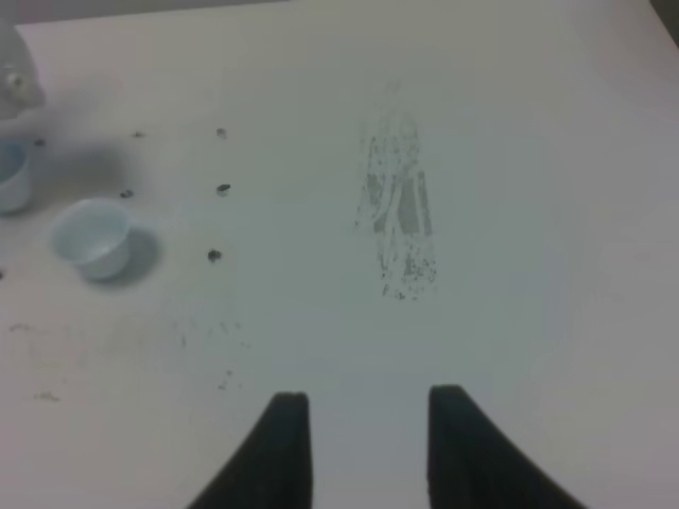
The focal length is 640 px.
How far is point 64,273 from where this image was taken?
469 mm

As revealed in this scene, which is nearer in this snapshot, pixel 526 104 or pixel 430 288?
pixel 430 288

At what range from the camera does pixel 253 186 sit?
51.3cm

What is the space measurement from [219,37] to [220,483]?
62.5 cm

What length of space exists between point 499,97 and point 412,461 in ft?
1.11

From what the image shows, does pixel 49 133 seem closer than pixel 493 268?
No

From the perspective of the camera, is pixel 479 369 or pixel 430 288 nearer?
pixel 479 369

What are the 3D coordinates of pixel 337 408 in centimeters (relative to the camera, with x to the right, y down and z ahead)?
(0.0, 9.1, 38.8)

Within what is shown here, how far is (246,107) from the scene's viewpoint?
1.888ft

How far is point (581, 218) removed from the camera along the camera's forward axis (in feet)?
1.54

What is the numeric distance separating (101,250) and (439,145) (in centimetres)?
27.6

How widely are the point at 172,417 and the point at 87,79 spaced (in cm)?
37.8

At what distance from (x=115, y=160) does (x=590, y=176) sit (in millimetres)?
385

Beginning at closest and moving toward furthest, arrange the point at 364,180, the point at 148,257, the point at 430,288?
the point at 430,288, the point at 148,257, the point at 364,180

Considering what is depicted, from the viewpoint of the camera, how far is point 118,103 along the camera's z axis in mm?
591

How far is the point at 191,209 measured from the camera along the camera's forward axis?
50.1cm

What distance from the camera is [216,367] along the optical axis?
1.351 feet

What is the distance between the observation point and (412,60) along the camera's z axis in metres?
0.60

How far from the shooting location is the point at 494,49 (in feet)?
1.99

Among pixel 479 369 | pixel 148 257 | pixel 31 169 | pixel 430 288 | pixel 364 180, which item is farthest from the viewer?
pixel 31 169

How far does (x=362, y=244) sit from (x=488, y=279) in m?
0.09

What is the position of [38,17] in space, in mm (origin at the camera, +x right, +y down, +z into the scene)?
(-326, -262, 702)

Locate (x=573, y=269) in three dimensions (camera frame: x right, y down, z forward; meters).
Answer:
(0.161, 0.008, 0.441)
